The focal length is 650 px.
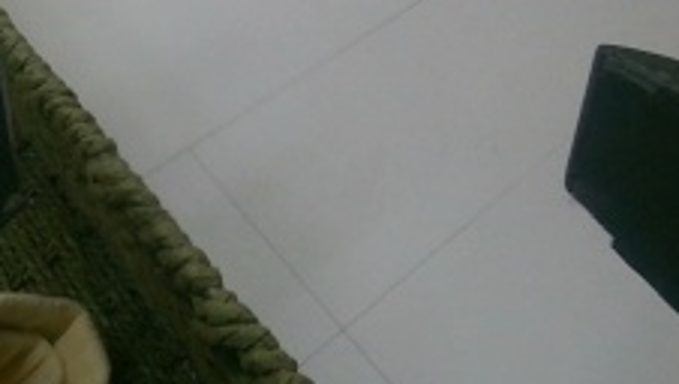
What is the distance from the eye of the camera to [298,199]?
0.809ft

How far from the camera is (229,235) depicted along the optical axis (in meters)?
0.23

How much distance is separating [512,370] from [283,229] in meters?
0.09

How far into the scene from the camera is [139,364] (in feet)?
0.68

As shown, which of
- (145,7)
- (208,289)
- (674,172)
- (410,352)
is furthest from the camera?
(145,7)

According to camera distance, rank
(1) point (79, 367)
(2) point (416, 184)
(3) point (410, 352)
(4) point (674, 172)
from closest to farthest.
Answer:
(4) point (674, 172)
(1) point (79, 367)
(3) point (410, 352)
(2) point (416, 184)

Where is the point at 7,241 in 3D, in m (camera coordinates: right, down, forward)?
(-0.117, 0.018, 0.218)

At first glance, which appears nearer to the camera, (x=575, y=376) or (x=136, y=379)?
(x=136, y=379)

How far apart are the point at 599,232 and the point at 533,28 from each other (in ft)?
0.33

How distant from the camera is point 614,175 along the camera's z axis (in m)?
0.09

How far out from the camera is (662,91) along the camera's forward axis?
8.3 centimetres

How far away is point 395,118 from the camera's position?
27.0 cm

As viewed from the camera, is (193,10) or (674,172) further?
(193,10)

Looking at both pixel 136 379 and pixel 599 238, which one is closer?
pixel 136 379

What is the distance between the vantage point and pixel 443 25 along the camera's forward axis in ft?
0.98

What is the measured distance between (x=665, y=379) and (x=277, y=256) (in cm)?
13.5

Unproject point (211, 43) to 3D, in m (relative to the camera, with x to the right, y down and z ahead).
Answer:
(-0.056, -0.065, 0.276)

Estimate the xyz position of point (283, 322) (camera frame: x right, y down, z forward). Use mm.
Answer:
(-20, 44, 223)

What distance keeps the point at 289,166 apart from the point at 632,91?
17.5cm

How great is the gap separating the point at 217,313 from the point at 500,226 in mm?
170

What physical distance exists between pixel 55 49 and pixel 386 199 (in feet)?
0.50

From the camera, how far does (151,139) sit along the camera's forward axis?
249 mm

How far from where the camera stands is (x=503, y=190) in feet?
0.86
